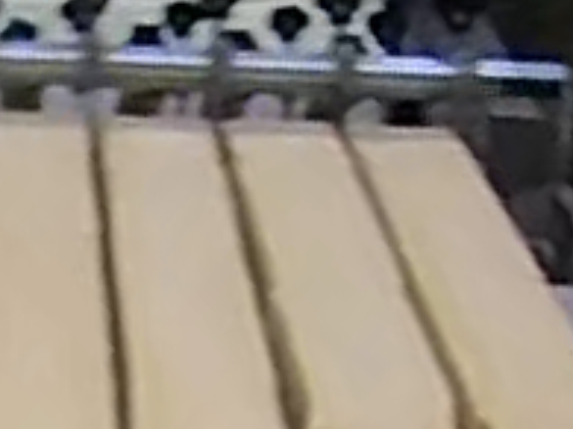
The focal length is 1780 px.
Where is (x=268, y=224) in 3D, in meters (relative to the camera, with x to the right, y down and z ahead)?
(-0.011, 0.006, 1.083)

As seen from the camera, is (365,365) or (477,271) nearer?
(365,365)

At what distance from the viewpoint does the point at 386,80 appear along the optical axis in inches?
50.90

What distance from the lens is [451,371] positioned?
0.958 meters

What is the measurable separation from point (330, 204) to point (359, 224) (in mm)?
30

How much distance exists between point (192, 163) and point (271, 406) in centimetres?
25.0

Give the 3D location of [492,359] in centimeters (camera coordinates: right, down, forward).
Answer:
(11.1, 7.9, 97.6)

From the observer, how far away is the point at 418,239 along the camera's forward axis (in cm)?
107.6

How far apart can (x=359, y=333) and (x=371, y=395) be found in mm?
71

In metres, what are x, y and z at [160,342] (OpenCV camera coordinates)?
(-0.067, 0.068, 0.944)

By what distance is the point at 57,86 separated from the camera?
1449mm

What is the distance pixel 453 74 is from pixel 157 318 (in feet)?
1.222

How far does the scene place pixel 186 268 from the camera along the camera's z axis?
1.013 metres

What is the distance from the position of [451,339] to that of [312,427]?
132 mm

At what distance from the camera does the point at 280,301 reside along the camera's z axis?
1.016 metres

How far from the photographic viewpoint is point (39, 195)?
1.105 meters

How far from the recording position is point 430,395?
0.922m

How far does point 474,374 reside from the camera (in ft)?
3.142

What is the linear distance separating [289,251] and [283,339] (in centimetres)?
9.0
